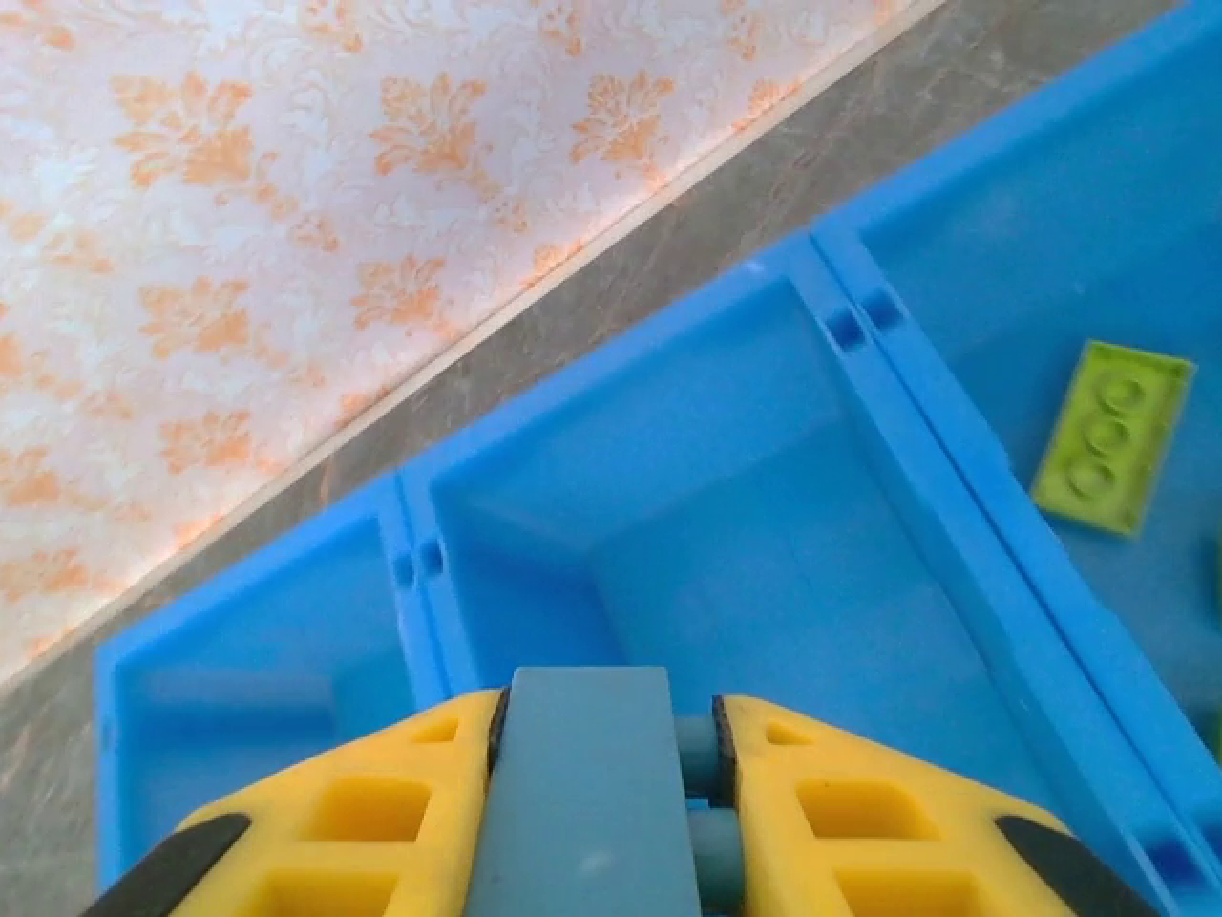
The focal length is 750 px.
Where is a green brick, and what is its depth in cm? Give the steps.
Pixel: (1112, 436)
Edge pixels: (1081, 523), (1142, 350)
Apparent size = √((1142 − 1081)² + (523 − 350)²) = 183 px
True size ≈ 6.5 cm
Distance from the camera = focal length × true size / apparent size = 750 × 6.5 / 183 = 26.6 cm
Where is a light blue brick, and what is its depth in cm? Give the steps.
Pixel: (583, 803)
Edge pixels: (489, 791), (682, 791)
Apparent size = 682 − 489 = 193 px
True size ≈ 1.8 cm
Distance from the camera = focal length × true size / apparent size = 750 × 1.8 / 193 = 7.0 cm
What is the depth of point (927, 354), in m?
0.191
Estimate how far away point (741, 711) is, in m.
0.084
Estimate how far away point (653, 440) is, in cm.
27.0
